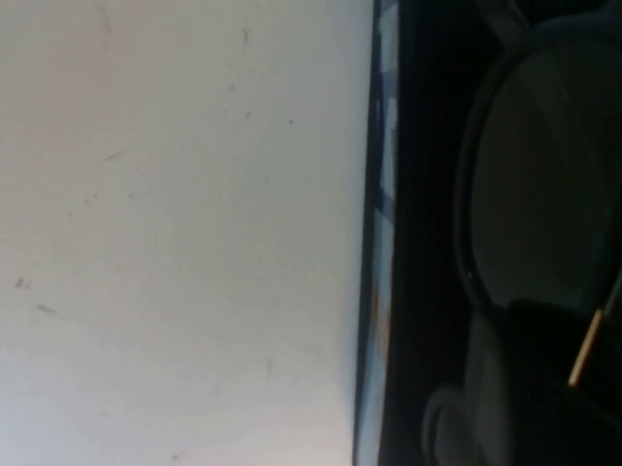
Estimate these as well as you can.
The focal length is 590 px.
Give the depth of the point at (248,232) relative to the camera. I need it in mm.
190 mm

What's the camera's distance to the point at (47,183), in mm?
184 mm

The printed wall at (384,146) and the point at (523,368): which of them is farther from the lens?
the printed wall at (384,146)

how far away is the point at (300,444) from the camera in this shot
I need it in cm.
20.8 cm

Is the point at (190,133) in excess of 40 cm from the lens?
no

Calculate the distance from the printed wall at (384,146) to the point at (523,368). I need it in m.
0.104 m

